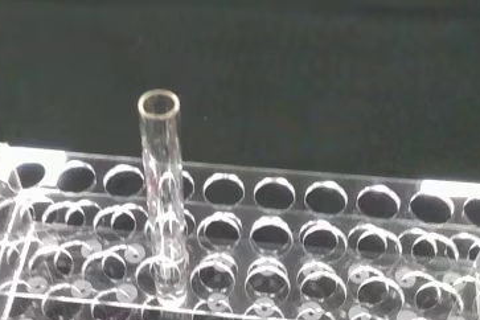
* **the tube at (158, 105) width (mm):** 15
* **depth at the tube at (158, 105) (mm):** 313
